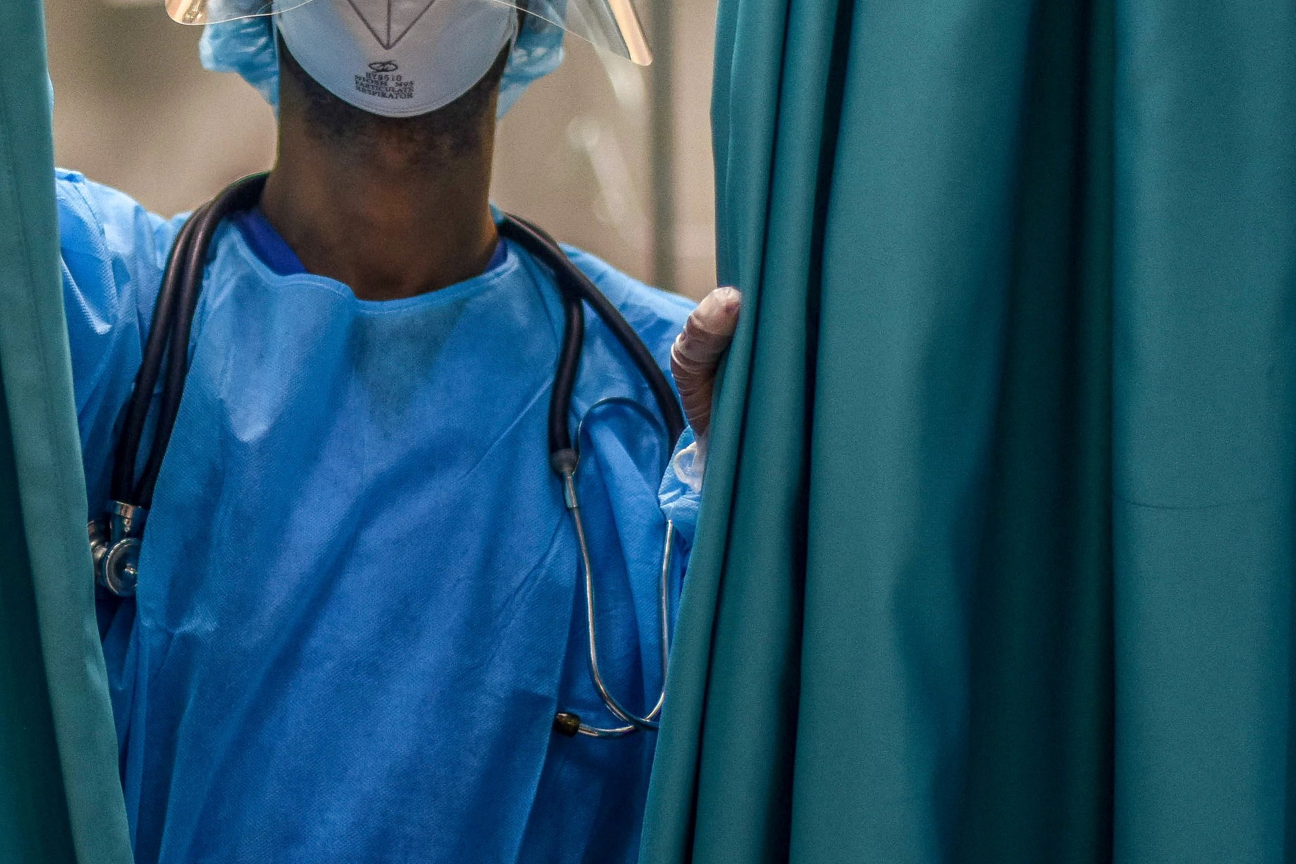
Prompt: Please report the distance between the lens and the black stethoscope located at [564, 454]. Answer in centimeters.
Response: approximately 127.1 centimeters

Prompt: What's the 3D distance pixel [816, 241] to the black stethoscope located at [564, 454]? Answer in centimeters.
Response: approximately 35.2 centimeters

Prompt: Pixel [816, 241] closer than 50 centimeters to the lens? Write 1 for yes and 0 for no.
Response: 0

